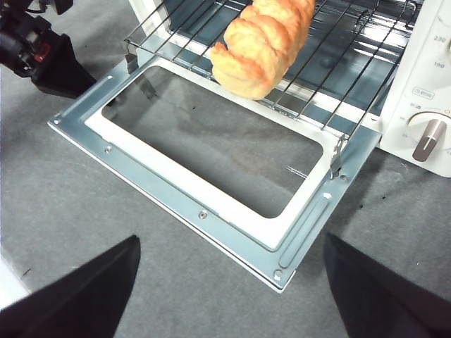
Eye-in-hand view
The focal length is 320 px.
### Alignment to the bread, two components please: lateral and vertical. No need to be exact.
Correction is 3cm right and 8cm up.

### How far does the arm still need to advance before the fingertips are even with the bread? No need to be exact.
It's 16cm.

### Relative to where the hand is now, is the oven left or right?
Pretty sure it's right.

### Looking down the gripper's axis, how far ahead of the tips is the oven? No need to be exact.
Estimated 20cm.

